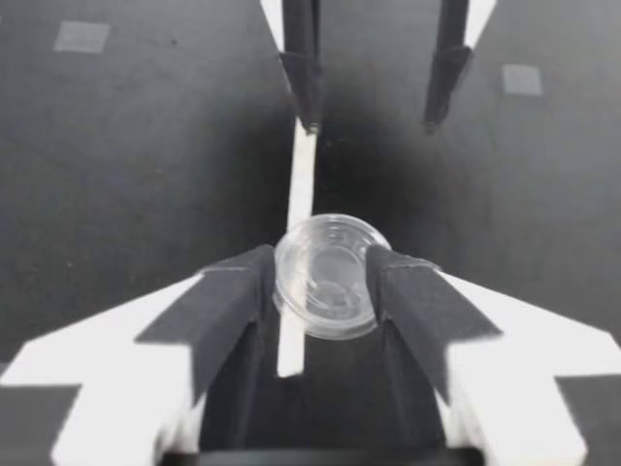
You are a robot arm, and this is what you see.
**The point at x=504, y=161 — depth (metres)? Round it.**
About 0.28m.

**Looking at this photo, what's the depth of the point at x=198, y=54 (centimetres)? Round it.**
29cm from the camera.

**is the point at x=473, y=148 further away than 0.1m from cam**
Yes

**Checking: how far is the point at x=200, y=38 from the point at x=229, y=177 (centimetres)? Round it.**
roughly 8cm

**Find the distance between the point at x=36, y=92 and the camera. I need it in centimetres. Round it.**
28cm.

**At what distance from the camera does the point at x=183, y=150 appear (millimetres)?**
About 269mm from the camera.

